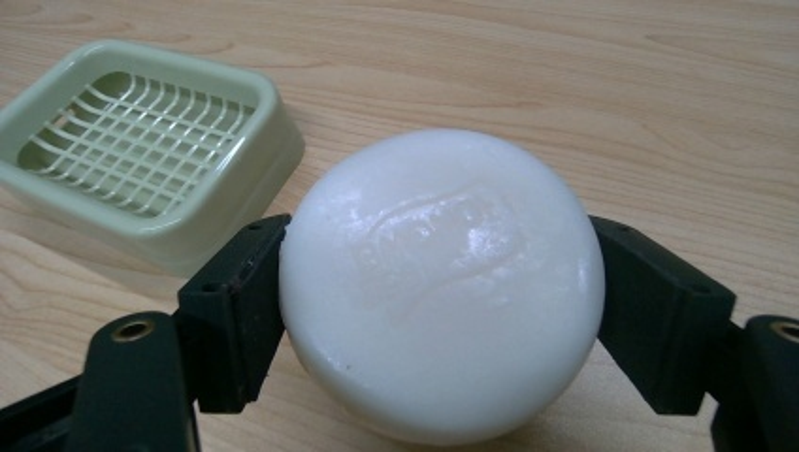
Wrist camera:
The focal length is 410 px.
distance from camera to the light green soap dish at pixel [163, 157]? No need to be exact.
183 mm.
